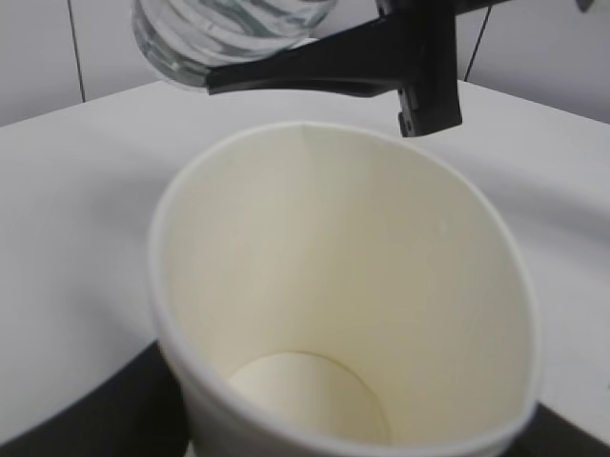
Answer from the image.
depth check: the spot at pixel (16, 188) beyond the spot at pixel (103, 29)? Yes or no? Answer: no
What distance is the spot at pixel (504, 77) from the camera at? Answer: 24.2 inches
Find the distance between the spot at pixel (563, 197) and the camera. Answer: 15.2 inches
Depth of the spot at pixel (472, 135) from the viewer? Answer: 18.7 inches
